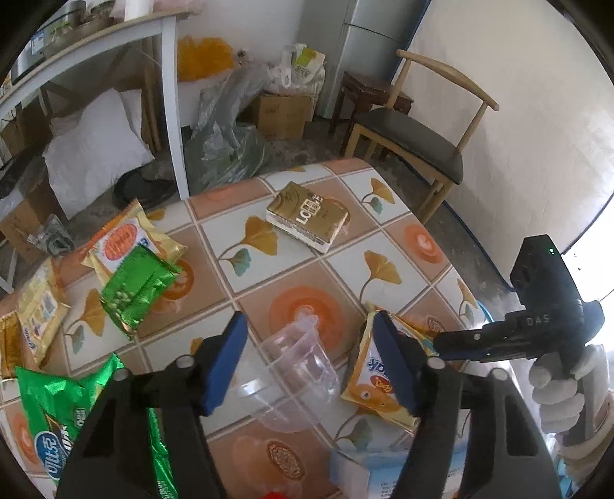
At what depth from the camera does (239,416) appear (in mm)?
146

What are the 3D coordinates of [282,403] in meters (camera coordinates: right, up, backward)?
(-0.020, -0.112, -0.159)

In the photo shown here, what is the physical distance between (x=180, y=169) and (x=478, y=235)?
140.3 cm

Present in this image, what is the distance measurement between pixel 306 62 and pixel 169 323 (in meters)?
1.583

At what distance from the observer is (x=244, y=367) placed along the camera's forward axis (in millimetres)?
170

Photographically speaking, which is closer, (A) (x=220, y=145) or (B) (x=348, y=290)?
(B) (x=348, y=290)

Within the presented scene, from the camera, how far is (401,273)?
0.826ft

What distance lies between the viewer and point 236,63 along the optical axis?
101.8 centimetres

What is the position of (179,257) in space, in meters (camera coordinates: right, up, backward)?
(-0.121, 0.002, -0.202)

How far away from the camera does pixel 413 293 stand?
0.239 meters

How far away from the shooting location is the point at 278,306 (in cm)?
20.4

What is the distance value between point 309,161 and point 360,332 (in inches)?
42.45

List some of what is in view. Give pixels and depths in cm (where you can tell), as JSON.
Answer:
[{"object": "wooden chair", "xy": [418, 134], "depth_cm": 69.6}, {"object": "tiled table", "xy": [299, 246], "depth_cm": 24.5}, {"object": "big green bag", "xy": [58, 415]}, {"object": "gold pack", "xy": [307, 217], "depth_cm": 23.2}, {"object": "clear plastic cup", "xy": [292, 380]}]

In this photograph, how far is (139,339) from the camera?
15.8cm

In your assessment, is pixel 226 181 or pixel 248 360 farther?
pixel 226 181

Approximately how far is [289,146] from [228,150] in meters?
0.445

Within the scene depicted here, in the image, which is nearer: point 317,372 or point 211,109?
point 317,372

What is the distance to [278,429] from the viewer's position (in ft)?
0.480
